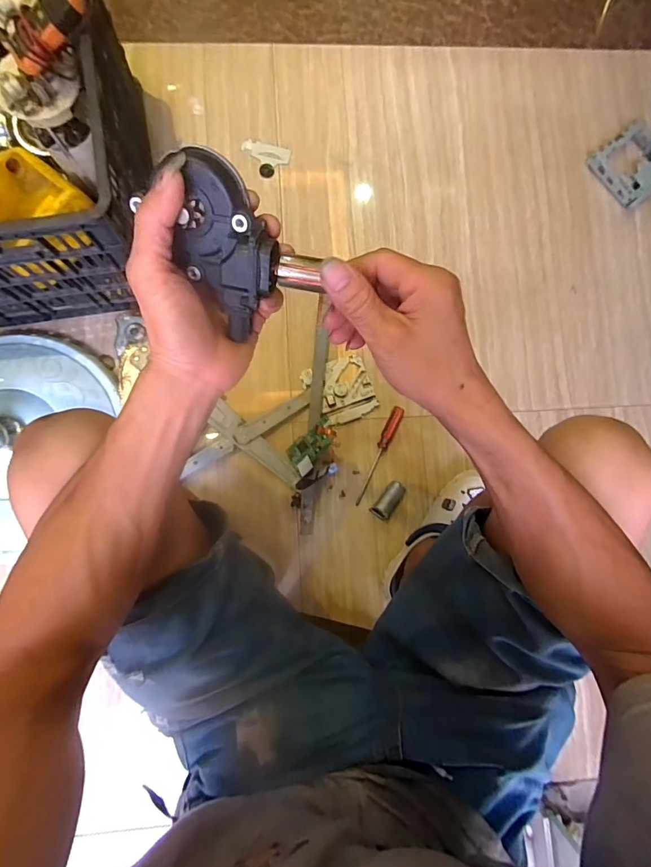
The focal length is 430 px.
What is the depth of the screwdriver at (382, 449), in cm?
77.8
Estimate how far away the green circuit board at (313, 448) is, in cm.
76.9
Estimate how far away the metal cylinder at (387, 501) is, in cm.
78.4
